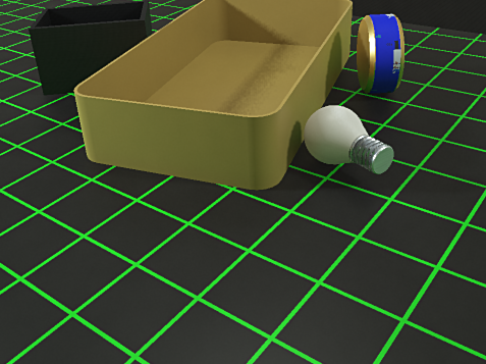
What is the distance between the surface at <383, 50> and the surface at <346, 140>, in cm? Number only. 15.5
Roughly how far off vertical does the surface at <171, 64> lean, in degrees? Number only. 0
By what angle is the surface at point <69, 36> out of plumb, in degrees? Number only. 0
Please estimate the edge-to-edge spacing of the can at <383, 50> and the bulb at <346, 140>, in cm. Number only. 9.7
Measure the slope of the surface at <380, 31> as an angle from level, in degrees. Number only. 35
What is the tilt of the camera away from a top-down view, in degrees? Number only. 57
